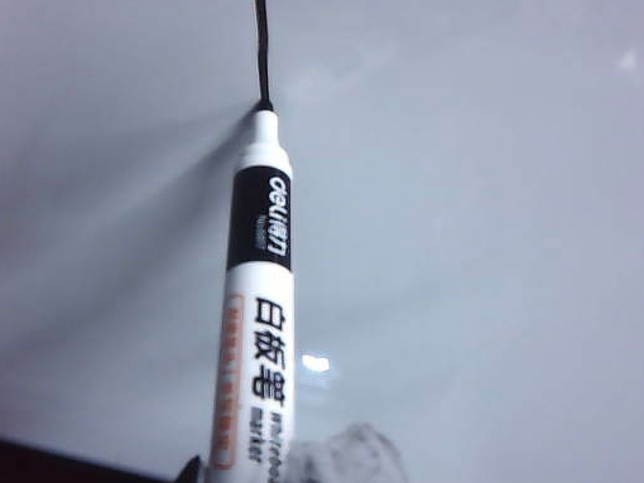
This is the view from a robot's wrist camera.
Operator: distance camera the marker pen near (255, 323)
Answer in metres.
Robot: It's about 0.116 metres away.
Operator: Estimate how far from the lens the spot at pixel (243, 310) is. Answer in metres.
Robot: It's 0.117 metres away.
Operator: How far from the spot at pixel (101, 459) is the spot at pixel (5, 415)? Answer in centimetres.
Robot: Just about 5.8 centimetres.
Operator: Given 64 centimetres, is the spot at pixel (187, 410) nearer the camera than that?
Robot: yes
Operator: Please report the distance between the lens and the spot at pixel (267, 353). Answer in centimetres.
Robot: I'd say 11.3 centimetres.
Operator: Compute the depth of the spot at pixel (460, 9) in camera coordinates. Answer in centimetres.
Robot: It's about 30.8 centimetres away.
